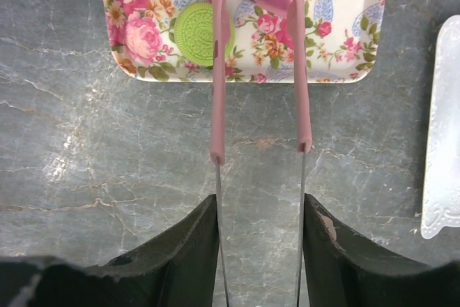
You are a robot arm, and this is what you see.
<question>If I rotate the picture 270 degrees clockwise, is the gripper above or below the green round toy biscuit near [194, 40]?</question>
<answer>Above.</answer>
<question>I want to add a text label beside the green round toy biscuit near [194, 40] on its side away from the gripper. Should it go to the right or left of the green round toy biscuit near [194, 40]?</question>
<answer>Left.</answer>
